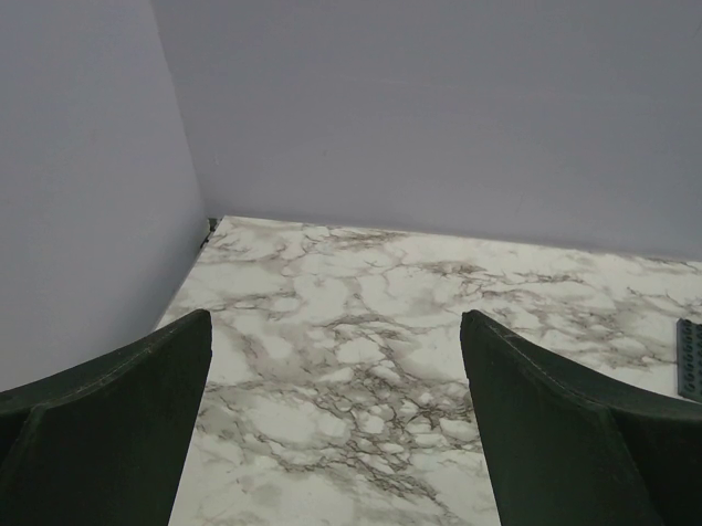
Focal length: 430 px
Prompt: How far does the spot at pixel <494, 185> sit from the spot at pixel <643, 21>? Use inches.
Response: Estimated: 10.0 inches.

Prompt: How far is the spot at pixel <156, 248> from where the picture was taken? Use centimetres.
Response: It's 60.7 centimetres away.

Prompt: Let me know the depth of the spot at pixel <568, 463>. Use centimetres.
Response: Its depth is about 7.5 centimetres.

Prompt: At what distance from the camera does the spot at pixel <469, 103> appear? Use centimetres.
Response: I'd estimate 57.9 centimetres.

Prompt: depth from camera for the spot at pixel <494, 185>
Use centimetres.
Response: 65.1 centimetres or so.

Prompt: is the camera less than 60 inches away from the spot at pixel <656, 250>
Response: yep

